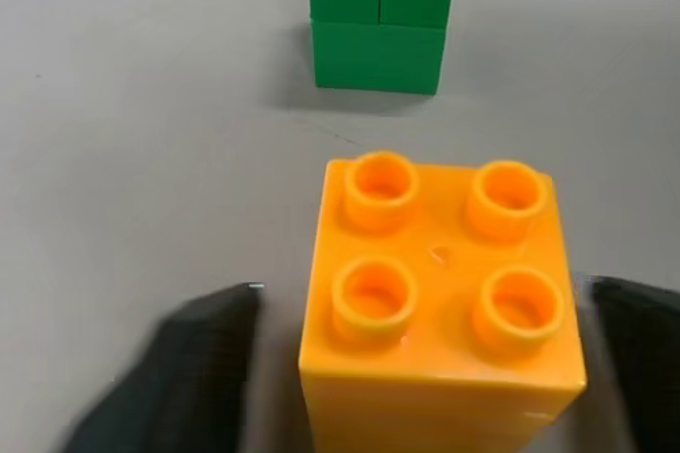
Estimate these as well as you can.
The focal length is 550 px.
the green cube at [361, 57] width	17 millimeters.
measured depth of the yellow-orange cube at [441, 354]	66 millimeters.
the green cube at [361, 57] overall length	32 millimeters.
